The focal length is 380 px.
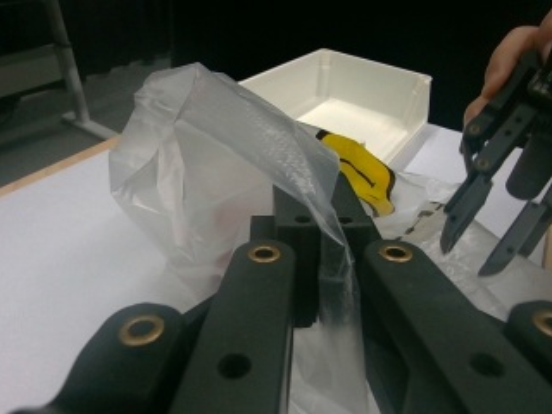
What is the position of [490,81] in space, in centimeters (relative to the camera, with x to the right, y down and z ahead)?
(12.3, -7.2, 21.1)

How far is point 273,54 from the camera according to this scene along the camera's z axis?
1.267m

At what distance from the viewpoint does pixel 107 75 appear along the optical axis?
7.737 feet

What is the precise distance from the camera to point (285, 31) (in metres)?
1.191

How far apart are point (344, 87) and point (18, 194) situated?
0.485m

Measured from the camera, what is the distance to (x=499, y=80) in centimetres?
20.8

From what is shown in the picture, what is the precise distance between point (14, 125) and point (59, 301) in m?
1.949

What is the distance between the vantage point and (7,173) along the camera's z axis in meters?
1.529

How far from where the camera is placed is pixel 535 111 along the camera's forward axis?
7.84 inches

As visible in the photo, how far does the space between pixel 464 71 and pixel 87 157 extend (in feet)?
2.772

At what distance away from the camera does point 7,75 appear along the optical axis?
1490 mm

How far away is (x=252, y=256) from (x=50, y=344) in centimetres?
27.0

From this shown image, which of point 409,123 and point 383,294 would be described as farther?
point 409,123

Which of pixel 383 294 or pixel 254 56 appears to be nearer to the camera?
pixel 383 294

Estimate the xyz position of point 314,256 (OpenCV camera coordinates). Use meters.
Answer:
(0.009, 0.011, 0.087)

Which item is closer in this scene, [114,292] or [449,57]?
[114,292]

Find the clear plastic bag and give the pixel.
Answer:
(200, 163)

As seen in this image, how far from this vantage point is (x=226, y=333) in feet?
0.187
